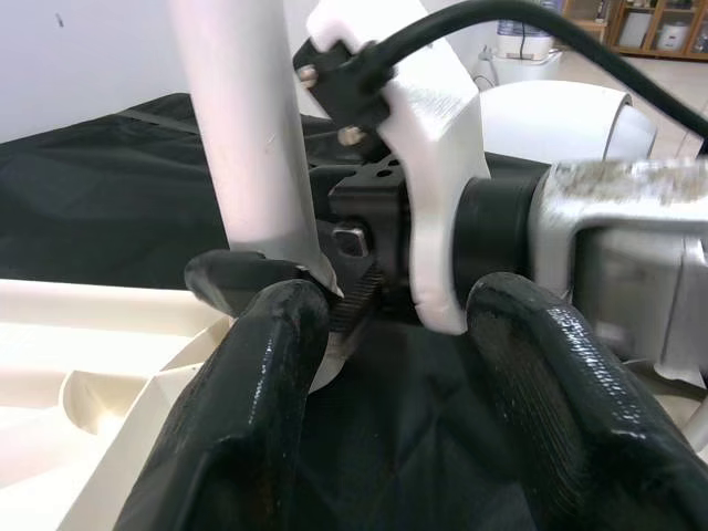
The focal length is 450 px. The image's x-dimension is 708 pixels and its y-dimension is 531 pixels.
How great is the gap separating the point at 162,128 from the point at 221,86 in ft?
1.209

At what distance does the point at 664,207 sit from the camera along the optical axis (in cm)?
10.6

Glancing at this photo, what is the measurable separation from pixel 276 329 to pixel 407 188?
7.4cm

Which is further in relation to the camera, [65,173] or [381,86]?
[65,173]

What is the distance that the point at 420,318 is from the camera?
0.482ft

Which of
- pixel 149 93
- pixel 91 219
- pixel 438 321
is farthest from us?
pixel 149 93

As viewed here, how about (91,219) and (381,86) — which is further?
(91,219)

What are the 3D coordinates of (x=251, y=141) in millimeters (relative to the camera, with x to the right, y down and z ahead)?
(-37, -40, 149)

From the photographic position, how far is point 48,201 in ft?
1.078

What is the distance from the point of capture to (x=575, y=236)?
11.5cm

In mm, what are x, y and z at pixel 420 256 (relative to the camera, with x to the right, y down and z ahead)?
(16, -2, 132)

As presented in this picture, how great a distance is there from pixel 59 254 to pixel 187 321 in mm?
152

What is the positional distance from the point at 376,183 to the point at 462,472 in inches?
4.27

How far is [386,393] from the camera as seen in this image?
0.191m

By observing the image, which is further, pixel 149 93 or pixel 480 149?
pixel 149 93

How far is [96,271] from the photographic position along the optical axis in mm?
262

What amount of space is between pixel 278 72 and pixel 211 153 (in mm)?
36

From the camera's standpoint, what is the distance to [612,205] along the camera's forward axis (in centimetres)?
11.1

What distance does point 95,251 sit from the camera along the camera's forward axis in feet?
0.911

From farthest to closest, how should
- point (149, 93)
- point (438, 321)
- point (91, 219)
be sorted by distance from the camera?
point (149, 93) → point (91, 219) → point (438, 321)

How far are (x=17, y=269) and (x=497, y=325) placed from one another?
299mm

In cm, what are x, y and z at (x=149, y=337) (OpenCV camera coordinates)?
(-9.1, 3.2, 19.0)

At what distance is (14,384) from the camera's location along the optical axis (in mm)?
173
